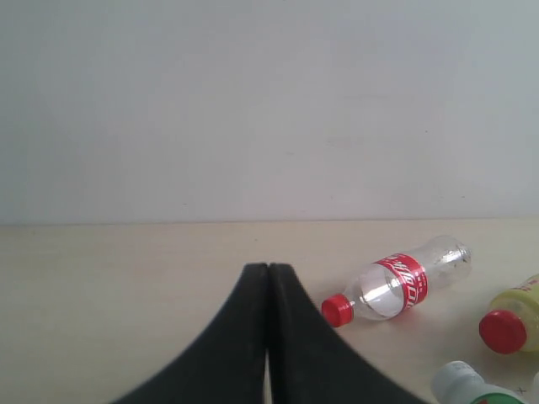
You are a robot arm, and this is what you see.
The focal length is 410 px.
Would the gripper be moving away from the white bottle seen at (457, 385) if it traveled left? yes
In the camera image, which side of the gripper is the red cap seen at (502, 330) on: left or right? right
